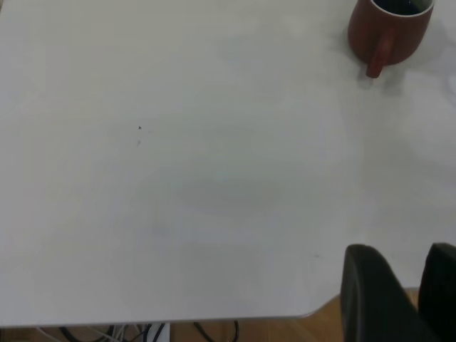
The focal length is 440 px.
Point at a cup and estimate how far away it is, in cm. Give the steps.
Position in the image: (391, 29)
Opposite edges: (348, 39), (422, 39)
Size in the image = 422 - 348 = 74 px
True size ≈ 9.1 cm
Distance = focal length * true size / size in the image = 440 * 9.1 / 74 = 54.1 cm
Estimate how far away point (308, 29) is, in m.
0.610
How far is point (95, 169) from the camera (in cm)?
52.1
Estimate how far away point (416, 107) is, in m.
0.552
